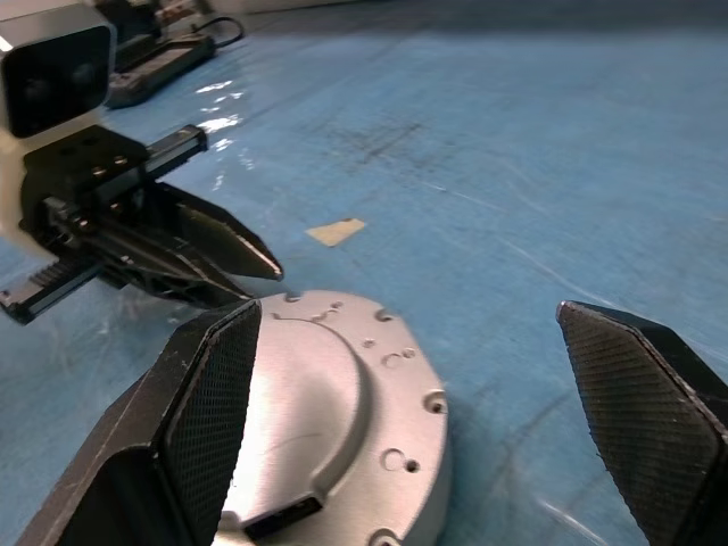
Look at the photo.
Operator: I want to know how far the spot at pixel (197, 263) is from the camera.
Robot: roughly 0.167 metres
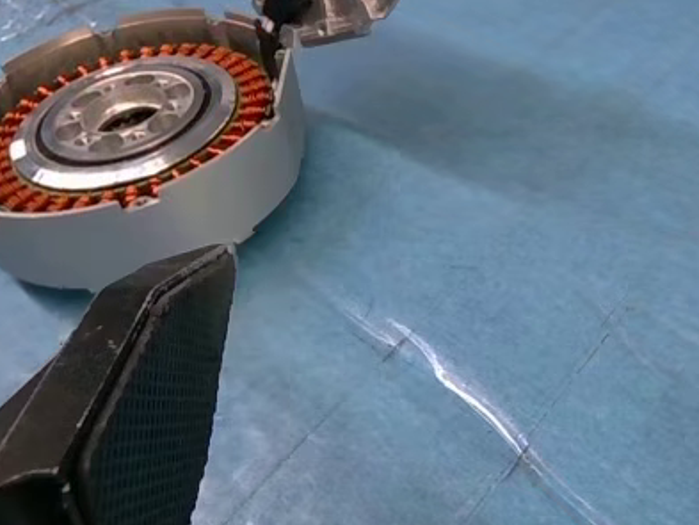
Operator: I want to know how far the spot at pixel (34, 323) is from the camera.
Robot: roughly 0.179 metres
